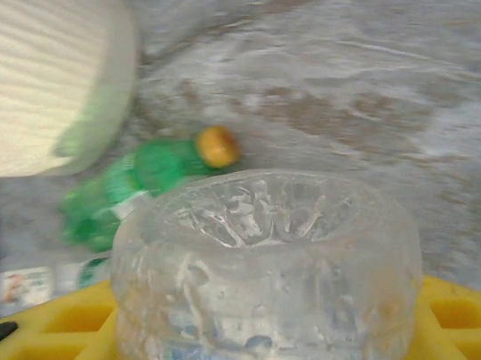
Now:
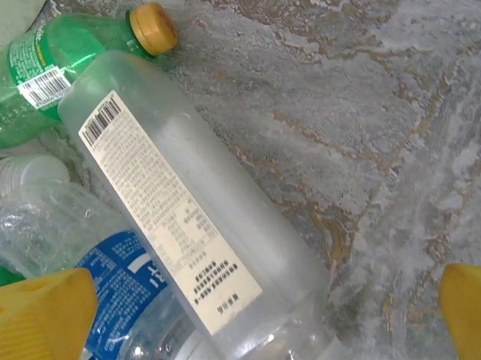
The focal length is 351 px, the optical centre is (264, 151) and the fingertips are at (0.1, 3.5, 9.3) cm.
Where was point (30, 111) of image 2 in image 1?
[117, 224]
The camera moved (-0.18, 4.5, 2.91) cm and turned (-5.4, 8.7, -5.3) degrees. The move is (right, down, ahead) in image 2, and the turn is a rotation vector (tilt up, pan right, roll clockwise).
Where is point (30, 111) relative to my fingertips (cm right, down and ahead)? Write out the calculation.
Same point in image 1: (117, 224)
Lens distortion: small
Without the rotation = (117, 224) rotated by (5.4, -8.7, 5.3) degrees = (47, 177)
Parallax in y = 177 - 111 = 66 px
Pixels from centre = 177 - 151 = 26 px
Depth = (focal length * move down - pixels from centre * move ahead) / parallax = (351 * 4.5 - 26 * 2.91) / 66 = (1579.5 - 75.66) / 66 = 1503.84 / 66 = 22.8 cm
Right of the camera ~ -15.5 cm
Down from the camera ~ -2.6 cm
From the fingertips = (right, down, depth) - fingertips = (-15.5, -2.6, 22.8) - (0.1, 3.5, 9.3) = (-15.6, -6.1, 13.5) cm
Between the fingers? no
